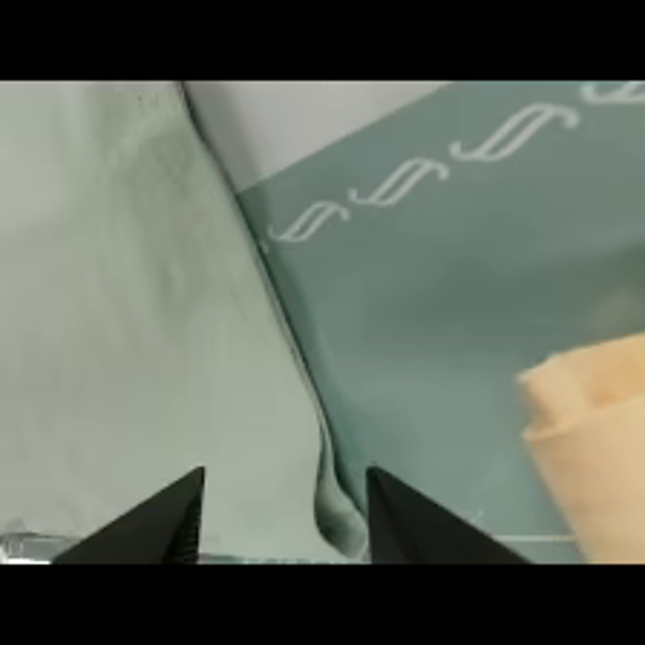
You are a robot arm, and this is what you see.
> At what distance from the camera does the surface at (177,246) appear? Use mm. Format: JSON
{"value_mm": 263}
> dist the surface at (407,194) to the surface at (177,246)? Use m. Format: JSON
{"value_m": 0.105}
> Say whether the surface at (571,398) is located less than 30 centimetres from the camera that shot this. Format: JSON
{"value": true}
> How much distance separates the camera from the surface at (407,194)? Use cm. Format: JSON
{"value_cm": 19.3}
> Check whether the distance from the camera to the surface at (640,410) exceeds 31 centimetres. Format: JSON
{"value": false}
